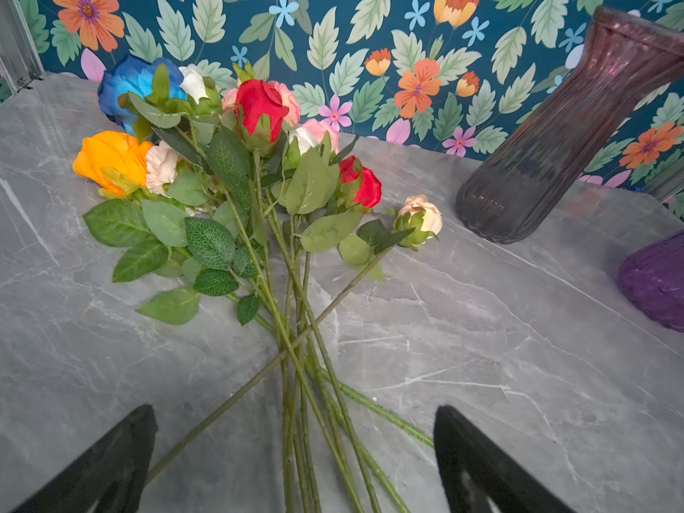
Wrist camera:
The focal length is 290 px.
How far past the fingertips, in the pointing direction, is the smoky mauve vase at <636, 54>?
about 8.6 in
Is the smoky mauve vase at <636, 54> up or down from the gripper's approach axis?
up
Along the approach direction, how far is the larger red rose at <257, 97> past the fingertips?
about 9.6 in
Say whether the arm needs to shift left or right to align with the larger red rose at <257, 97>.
left
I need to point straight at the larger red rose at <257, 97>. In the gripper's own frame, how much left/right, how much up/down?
1.6 in left / 3.7 in up
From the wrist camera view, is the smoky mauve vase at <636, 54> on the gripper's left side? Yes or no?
no
